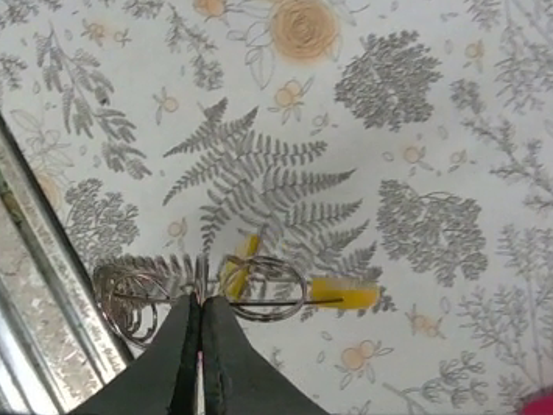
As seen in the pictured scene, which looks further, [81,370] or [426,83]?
[426,83]

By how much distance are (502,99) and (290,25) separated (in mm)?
131

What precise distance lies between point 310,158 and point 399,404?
149 mm

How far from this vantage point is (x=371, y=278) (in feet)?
1.168

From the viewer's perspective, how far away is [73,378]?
33.5 centimetres

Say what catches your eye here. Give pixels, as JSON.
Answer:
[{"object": "keyring", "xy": [126, 294]}]

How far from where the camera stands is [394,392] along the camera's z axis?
0.350 metres

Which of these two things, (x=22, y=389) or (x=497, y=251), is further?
(x=497, y=251)

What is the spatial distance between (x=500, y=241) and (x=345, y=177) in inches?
3.79

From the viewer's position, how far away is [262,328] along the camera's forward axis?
34.8 centimetres

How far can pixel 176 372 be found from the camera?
0.093 m

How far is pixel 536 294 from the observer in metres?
0.363

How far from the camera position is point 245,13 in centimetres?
36.7

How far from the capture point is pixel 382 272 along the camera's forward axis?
35.7cm

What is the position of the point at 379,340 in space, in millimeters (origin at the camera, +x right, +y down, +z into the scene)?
(58, 76, 353)

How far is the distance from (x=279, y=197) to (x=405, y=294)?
0.297 feet

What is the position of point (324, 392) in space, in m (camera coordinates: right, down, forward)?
(0.027, 0.105, 0.347)
